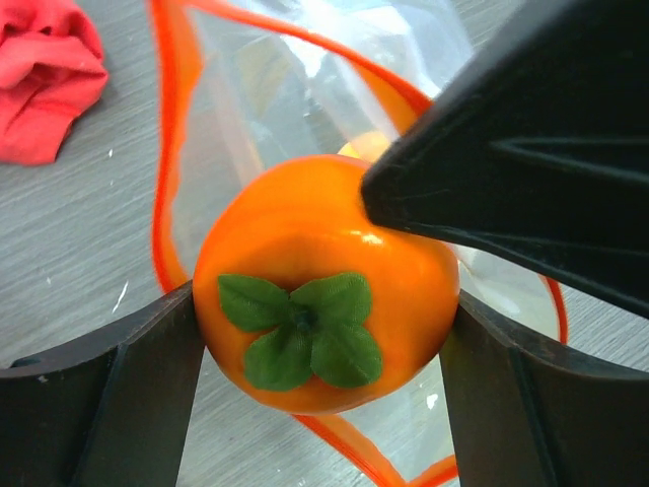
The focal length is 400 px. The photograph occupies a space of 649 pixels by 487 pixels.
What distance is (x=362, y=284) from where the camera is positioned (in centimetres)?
10.1

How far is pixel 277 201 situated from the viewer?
105 mm

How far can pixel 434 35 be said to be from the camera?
0.386m

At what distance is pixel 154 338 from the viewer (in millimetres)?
99

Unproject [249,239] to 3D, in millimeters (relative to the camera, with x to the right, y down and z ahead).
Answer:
(-20, -1, 105)

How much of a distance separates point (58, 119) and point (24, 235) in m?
0.095

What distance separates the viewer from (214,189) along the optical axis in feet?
1.069

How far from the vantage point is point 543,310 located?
30.9 cm

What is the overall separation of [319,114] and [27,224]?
252 millimetres

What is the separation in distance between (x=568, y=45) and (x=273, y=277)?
0.263ft

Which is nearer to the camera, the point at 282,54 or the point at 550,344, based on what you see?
the point at 550,344

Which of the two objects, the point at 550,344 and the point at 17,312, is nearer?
the point at 550,344

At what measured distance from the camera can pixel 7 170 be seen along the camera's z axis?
1.049 feet

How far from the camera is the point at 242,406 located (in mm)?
277

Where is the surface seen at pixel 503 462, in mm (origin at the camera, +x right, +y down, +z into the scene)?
(40, 48, 88)

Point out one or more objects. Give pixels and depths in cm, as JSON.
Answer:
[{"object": "orange", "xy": [325, 244], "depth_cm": 10.1}]

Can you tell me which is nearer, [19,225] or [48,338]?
[48,338]

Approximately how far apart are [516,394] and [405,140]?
5.7cm
